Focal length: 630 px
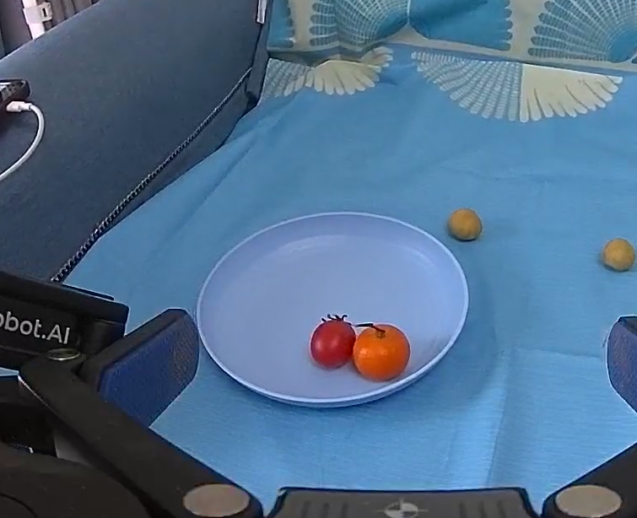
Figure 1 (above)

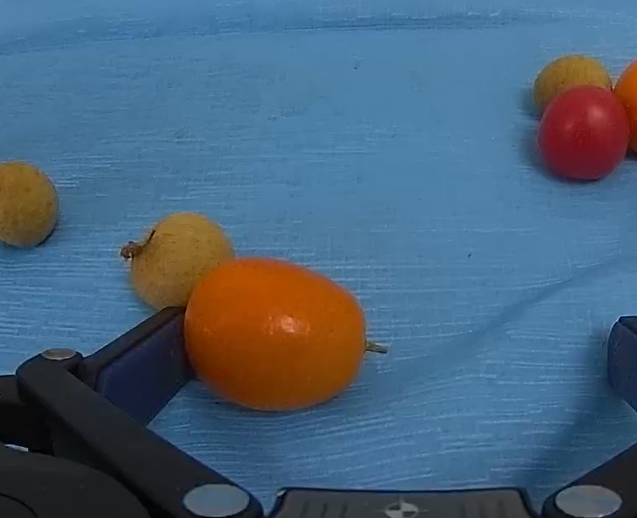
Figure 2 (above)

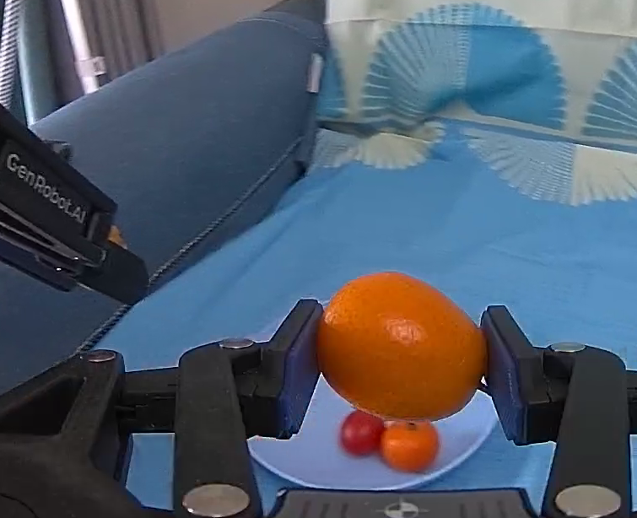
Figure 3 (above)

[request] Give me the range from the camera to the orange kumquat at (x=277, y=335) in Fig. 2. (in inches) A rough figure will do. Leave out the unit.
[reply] 5
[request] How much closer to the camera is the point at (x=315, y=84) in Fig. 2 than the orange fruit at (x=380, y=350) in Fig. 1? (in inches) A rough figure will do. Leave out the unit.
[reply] 7
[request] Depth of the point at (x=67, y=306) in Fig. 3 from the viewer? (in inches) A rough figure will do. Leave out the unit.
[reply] 19
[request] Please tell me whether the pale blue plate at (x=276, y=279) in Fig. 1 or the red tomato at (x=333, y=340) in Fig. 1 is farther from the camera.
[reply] pale blue plate
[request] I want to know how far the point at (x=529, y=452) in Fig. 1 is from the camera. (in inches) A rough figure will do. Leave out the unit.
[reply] 14
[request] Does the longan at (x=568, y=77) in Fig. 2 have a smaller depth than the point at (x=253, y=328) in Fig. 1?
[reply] yes
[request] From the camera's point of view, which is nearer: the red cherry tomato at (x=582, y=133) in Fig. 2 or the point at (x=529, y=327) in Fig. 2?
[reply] point at (x=529, y=327) in Fig. 2
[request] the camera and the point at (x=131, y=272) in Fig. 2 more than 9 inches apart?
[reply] no
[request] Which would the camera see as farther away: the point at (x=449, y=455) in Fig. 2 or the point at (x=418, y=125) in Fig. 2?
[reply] point at (x=418, y=125) in Fig. 2
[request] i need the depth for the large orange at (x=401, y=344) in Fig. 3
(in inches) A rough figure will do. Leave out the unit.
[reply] 5
